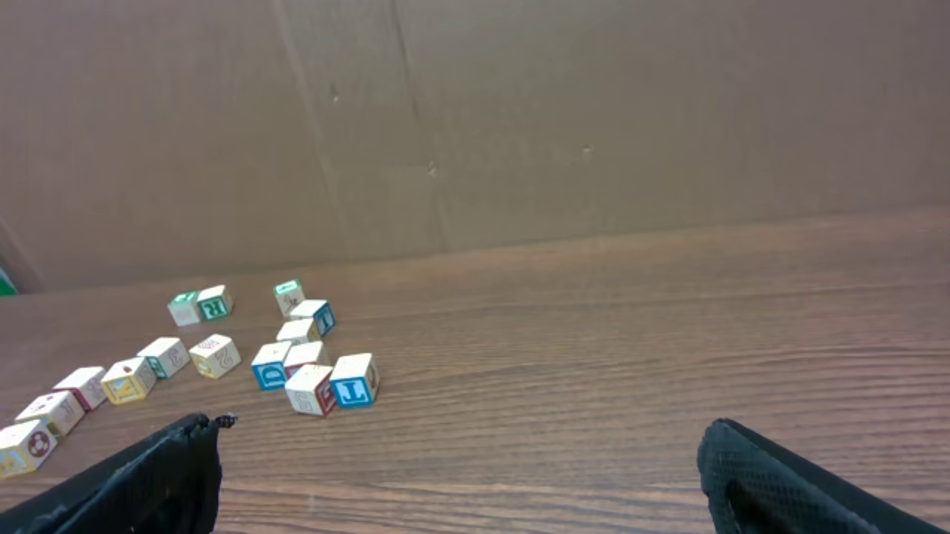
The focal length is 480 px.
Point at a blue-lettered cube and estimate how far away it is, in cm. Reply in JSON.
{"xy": [354, 378], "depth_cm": 38.5}
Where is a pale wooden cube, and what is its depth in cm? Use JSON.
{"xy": [215, 356], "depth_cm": 46.7}
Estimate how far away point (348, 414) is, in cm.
39.1
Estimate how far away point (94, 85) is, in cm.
64.9
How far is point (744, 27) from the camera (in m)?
0.490
